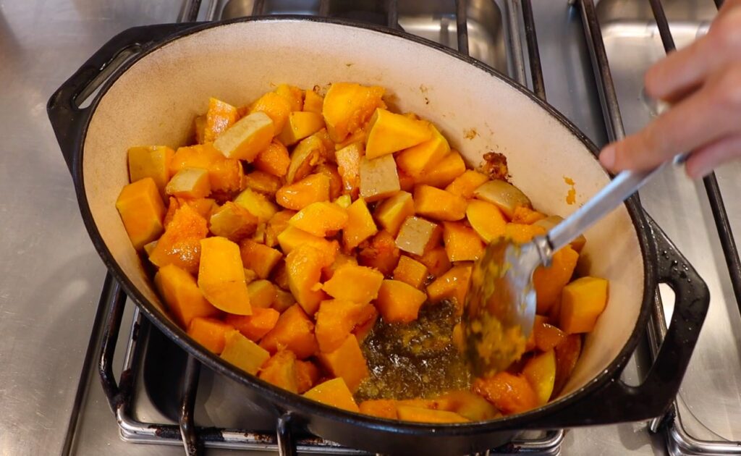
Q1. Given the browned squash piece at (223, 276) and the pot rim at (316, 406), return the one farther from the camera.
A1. The browned squash piece.

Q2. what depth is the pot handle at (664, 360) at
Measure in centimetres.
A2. 41.0 cm.

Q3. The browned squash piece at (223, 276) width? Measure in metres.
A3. 0.027 m.

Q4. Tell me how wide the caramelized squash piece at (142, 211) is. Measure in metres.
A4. 0.026 m.

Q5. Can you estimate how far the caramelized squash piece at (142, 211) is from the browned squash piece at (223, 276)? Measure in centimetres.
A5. 6.6 cm.

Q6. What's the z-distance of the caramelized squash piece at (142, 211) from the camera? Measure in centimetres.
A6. 49.7 cm.

